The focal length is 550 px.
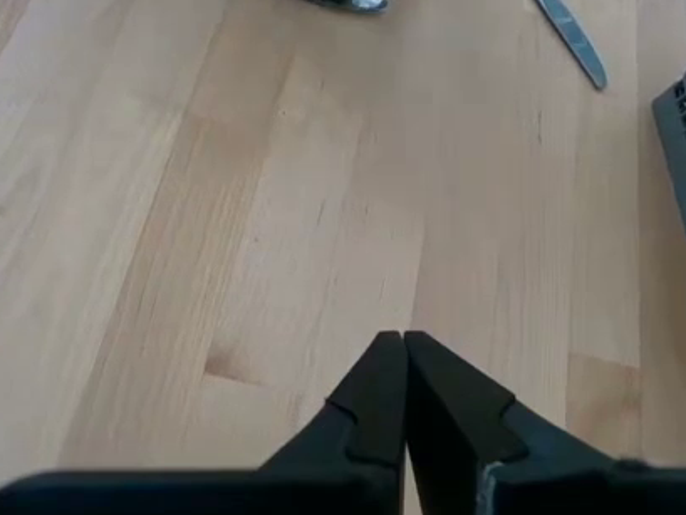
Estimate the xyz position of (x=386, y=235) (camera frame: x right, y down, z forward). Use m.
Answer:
(0.024, -0.012, 0.297)

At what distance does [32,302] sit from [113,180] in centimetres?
6.9

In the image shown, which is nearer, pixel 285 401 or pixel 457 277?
pixel 285 401

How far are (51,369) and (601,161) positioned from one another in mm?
336

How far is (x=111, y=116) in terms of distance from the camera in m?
0.28

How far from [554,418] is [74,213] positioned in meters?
0.26

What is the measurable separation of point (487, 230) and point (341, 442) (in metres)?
0.27

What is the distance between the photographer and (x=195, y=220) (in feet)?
0.90

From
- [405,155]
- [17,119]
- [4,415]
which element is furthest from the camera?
[405,155]

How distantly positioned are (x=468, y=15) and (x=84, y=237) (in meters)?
0.28

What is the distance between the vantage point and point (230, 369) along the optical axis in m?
0.25

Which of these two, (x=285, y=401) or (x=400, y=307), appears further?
(x=400, y=307)

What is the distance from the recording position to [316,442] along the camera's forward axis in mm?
64

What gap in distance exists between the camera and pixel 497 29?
373 millimetres

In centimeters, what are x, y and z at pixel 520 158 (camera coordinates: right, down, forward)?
(11.0, -6.1, 33.9)

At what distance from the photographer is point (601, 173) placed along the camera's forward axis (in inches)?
13.86

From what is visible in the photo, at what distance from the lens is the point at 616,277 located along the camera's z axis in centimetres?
32.7

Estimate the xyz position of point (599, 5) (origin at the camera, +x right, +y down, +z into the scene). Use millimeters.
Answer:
(192, -188, 409)

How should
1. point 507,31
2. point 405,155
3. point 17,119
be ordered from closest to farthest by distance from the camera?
point 17,119
point 405,155
point 507,31

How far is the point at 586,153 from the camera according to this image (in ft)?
1.16

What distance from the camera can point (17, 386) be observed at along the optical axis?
22.9cm

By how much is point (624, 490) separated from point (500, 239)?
29.0 centimetres

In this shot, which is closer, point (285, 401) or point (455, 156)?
point (285, 401)
